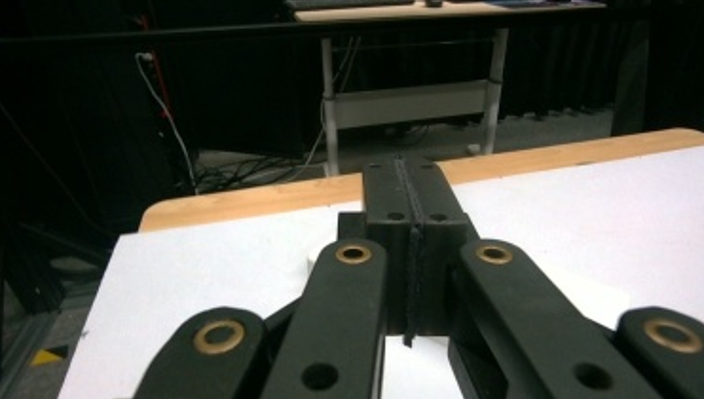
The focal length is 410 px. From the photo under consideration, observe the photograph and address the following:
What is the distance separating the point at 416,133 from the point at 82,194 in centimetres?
167.1

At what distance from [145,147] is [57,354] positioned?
651 millimetres

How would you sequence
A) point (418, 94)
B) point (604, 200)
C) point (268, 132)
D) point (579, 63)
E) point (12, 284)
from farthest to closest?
point (579, 63), point (268, 132), point (418, 94), point (12, 284), point (604, 200)

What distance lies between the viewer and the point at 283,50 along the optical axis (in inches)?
71.59

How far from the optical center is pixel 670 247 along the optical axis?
34.6 cm

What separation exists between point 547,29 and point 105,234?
7.764 feet

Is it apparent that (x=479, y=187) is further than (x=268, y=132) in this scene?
No

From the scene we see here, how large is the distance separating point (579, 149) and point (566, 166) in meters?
0.072

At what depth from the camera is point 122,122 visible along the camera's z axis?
1.307 metres

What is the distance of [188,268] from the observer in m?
0.349

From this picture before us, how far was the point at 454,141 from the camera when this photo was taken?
2.271 m

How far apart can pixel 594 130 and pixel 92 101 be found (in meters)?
2.453

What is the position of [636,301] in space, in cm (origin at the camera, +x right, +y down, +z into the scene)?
(21.2, 7.6, 29.4)

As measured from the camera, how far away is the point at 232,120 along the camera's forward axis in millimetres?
1994

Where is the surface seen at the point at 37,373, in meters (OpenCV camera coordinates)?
(-0.813, 0.449, 1.079)

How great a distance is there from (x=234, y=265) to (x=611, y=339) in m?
0.325

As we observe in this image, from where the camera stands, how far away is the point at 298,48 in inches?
77.96

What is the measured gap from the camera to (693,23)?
117.7cm

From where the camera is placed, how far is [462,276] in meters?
0.076

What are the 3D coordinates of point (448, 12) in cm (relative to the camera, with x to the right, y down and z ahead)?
(29.4, -56.6, 124.6)

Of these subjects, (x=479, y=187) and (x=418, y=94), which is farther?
(x=418, y=94)

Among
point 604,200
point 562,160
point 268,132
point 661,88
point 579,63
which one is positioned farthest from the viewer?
point 579,63

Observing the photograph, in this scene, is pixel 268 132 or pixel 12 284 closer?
pixel 12 284
